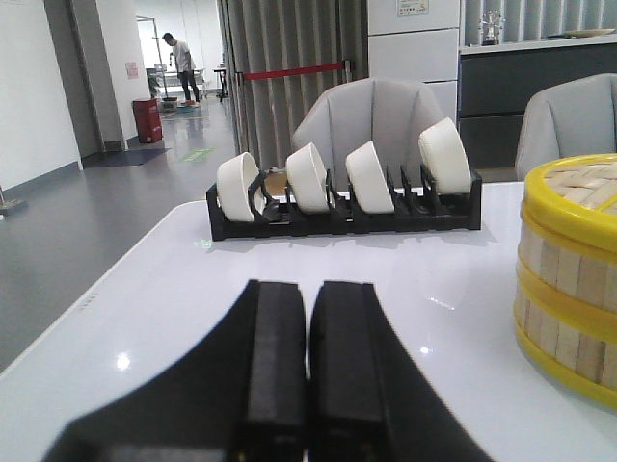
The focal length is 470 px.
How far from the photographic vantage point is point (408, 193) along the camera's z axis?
0.77 metres

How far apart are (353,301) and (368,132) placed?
57.79 inches

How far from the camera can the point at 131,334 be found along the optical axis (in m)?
0.49

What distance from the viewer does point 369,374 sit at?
3.27 inches

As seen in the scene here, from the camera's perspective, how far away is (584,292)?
343 mm

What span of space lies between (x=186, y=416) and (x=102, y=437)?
1.1 centimetres

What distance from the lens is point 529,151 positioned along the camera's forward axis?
3.157ft

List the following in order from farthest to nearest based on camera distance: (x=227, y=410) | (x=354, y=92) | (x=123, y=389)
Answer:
(x=354, y=92)
(x=123, y=389)
(x=227, y=410)

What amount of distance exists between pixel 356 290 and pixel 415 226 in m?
0.60

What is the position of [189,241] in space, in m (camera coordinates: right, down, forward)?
(-0.186, 0.049, 0.735)

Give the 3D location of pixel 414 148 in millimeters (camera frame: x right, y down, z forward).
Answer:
(322, -188, 1455)

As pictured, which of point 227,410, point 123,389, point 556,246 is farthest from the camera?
point 123,389

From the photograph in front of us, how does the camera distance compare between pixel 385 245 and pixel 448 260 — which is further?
pixel 385 245

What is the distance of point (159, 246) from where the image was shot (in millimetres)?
719

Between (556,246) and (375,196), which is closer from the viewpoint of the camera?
(556,246)

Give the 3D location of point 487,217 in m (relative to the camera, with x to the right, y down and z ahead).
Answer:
(0.276, 0.012, 0.735)

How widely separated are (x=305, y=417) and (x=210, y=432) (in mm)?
16

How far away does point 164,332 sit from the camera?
0.49 metres

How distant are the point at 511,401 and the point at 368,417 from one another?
0.34 metres

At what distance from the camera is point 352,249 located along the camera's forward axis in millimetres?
657

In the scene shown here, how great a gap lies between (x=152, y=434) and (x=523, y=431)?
1.133 feet

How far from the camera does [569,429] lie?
0.33 meters

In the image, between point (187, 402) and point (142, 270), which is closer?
point (187, 402)
